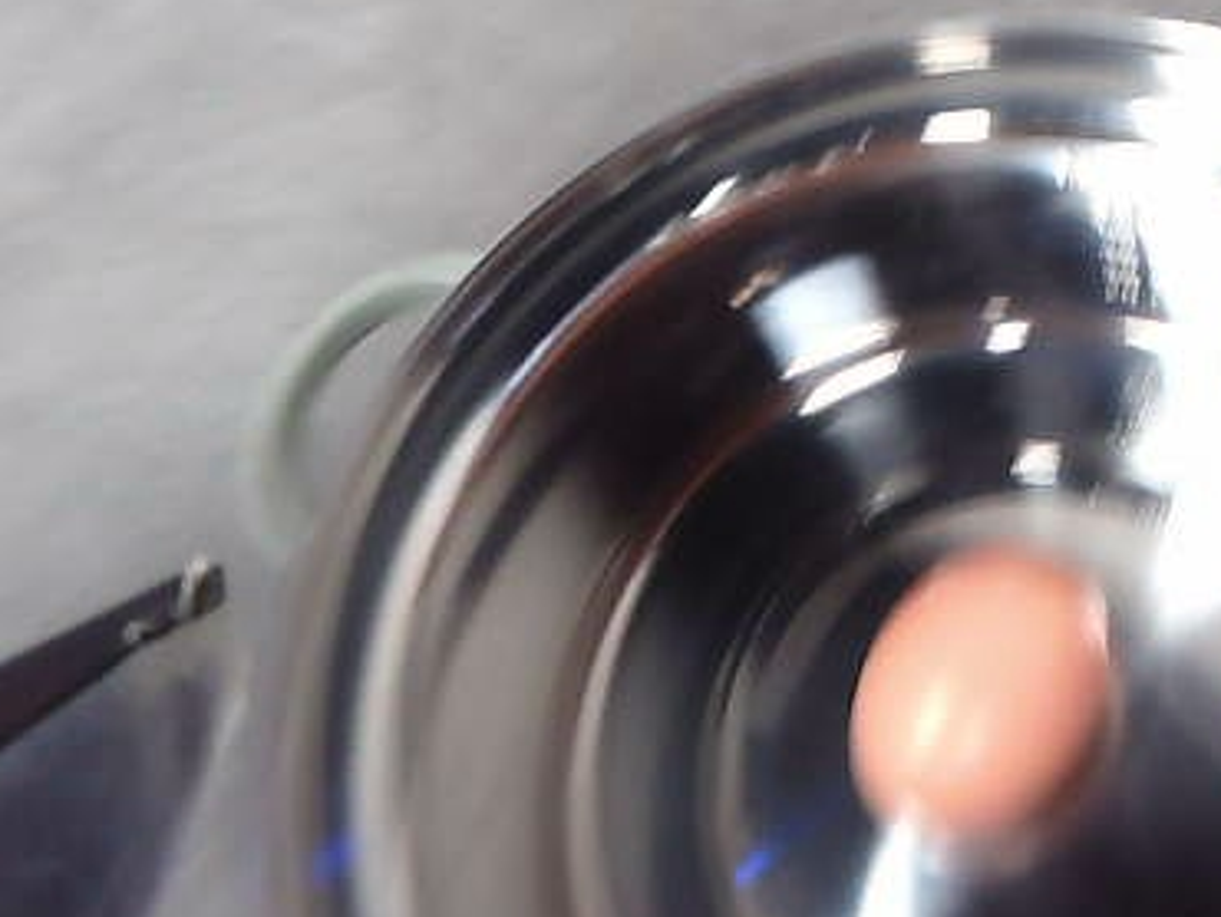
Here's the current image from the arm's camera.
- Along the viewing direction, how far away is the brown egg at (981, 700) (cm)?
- 27.1 cm
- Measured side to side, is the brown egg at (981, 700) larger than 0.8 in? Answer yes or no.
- yes
